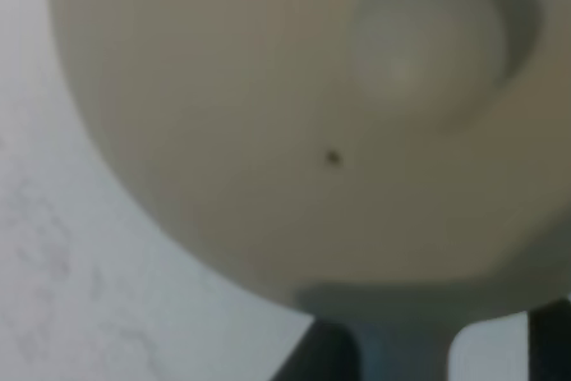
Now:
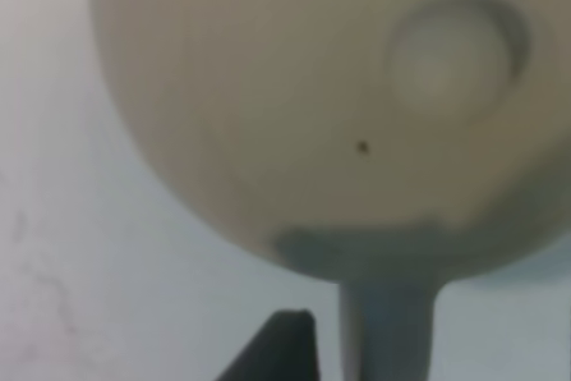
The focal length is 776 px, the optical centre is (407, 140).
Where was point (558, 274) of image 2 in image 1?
out of view
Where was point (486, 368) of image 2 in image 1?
out of view
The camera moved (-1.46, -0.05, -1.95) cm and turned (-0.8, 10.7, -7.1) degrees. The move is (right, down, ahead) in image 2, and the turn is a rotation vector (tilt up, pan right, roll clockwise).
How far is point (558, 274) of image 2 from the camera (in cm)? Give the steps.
Same point in image 1: out of view, so can't triangulate
Depth ~ 18.9 cm
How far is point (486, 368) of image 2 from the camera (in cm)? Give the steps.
Same point in image 1: out of view, so can't triangulate
Depth ~ 19.8 cm
